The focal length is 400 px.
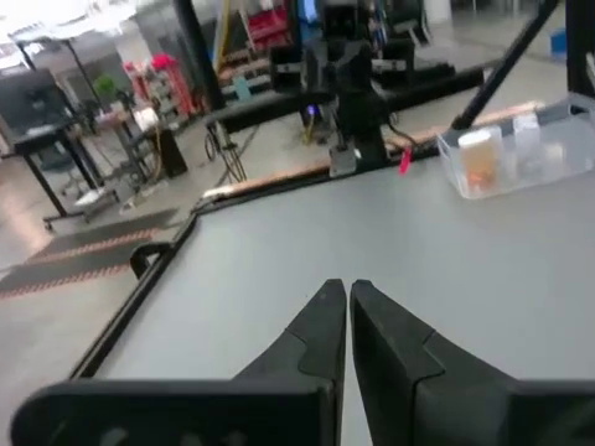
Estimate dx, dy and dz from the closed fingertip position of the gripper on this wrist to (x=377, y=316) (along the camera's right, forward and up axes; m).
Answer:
(0.002, -0.028, 0.001)

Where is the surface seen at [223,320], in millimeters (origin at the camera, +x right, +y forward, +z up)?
(-89, 489, -118)

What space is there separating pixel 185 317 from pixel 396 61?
430mm

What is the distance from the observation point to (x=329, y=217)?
0.640 m

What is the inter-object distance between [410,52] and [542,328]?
367mm

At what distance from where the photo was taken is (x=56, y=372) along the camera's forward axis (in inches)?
78.71

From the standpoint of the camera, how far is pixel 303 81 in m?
0.544

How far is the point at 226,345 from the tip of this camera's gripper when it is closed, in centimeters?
36.9

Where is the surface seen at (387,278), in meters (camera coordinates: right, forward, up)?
(0.104, 0.459, -0.064)

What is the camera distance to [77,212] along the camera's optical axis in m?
4.162

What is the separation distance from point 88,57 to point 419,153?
492.8 centimetres

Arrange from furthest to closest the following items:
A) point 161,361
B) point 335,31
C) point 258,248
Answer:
point 258,248, point 335,31, point 161,361

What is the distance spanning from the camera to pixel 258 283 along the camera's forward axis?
21.12 inches

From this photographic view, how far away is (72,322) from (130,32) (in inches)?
140.39

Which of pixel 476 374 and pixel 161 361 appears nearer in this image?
pixel 476 374

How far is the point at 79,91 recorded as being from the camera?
15.209 ft

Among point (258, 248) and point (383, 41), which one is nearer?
point (383, 41)

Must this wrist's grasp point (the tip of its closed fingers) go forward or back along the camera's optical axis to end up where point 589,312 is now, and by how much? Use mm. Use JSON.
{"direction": "forward", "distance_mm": 221}

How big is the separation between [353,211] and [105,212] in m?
4.006

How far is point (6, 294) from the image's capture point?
306.2 centimetres

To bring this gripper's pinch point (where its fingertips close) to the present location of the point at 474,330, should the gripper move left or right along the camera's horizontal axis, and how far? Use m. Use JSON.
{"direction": "right", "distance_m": 0.146}

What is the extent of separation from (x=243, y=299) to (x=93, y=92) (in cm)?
498.9

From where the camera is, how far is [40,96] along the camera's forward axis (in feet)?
12.432

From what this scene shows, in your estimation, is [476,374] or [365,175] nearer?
[476,374]

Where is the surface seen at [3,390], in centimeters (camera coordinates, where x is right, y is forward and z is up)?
(-145.1, 199.8, -82.9)

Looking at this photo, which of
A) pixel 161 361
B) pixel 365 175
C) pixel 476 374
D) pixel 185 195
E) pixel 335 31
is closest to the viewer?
pixel 476 374

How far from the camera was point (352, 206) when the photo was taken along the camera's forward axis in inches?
25.57
